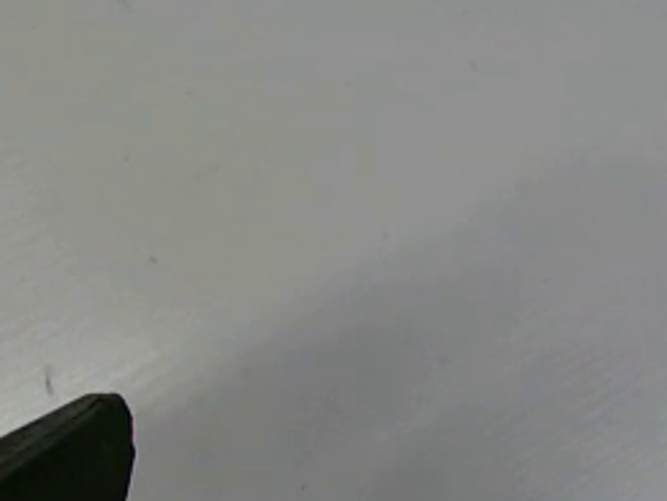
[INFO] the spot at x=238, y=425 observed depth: 32.8cm
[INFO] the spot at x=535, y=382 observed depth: 34.9cm
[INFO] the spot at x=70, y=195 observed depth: 33.4cm
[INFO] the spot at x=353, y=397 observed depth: 33.6cm
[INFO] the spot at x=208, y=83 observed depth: 35.0cm
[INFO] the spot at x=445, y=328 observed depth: 34.7cm
